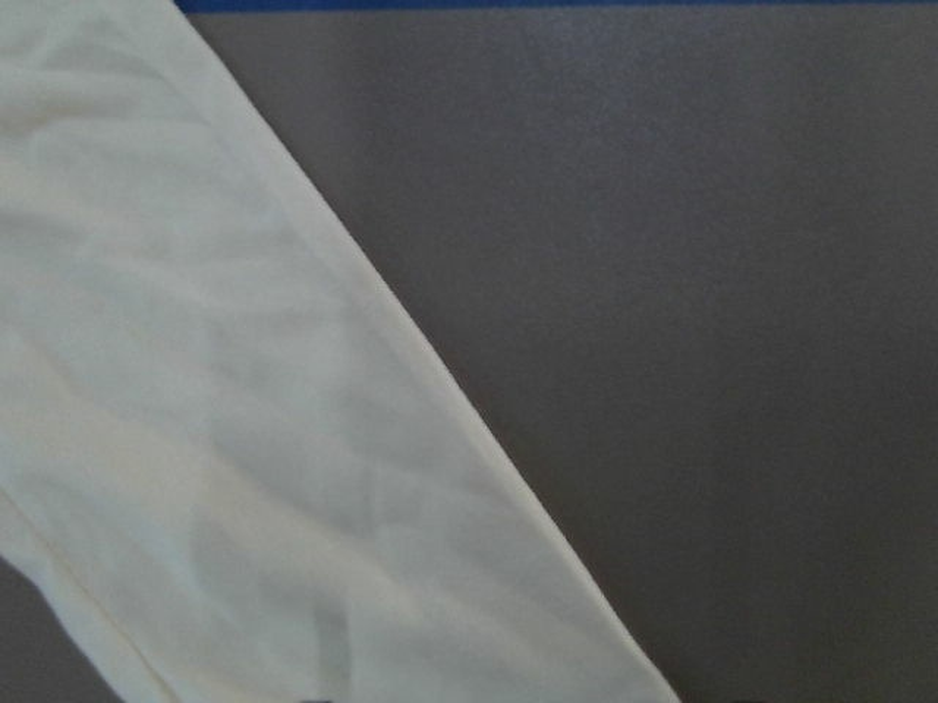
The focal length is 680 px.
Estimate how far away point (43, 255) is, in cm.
17.4
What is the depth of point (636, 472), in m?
0.155
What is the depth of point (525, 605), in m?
0.156
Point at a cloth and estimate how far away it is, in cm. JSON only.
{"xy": [261, 506], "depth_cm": 16.3}
